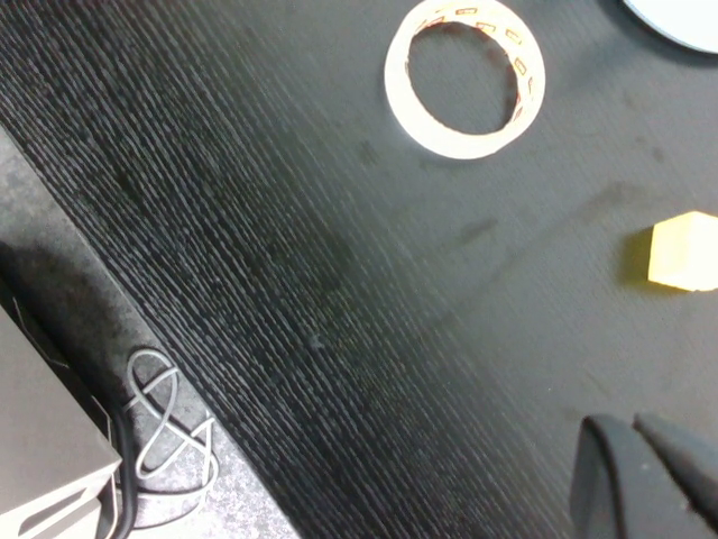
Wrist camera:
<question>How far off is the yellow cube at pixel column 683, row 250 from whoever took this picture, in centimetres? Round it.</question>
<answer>Maybe 42 cm.</answer>
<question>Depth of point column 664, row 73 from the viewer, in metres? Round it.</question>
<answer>It's roughly 0.47 m from the lens.</answer>
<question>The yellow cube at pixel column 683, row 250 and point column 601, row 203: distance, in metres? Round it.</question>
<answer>Estimated: 0.06 m.</answer>
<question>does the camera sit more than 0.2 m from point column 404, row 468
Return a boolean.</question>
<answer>true</answer>
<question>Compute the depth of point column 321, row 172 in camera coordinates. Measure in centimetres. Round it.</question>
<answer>I'd estimate 40 cm.</answer>
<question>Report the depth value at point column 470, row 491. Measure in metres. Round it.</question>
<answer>It's 0.40 m away.</answer>
